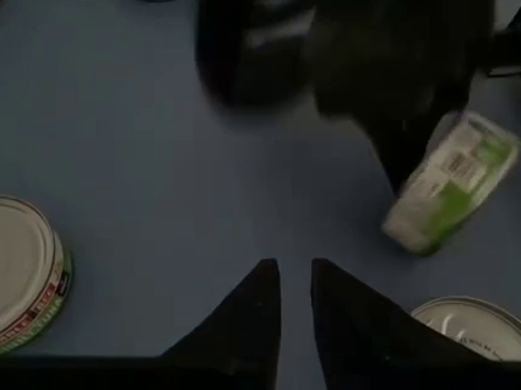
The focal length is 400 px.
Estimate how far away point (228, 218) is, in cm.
26.0
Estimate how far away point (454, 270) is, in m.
0.25
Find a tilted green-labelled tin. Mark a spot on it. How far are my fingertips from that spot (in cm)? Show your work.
Where the fingertips would meet: pixel (295, 273), depth ~ 10.9 cm
Tilted green-labelled tin: pixel (452, 179), depth ~ 18.8 cm
Ahead = object depth - fingertip depth = 18.8 - 10.9 = 7.9 cm
Right of the fingertips ~ 8.3 cm
Down from the fingertips ~ -3.1 cm
Total distance = sqrt(ahead**2 + right**2 + down**2) = sqrt(7.9**2 + 8.3**2 + (-3.1)**2) = 11.9 cm
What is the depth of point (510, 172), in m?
0.29
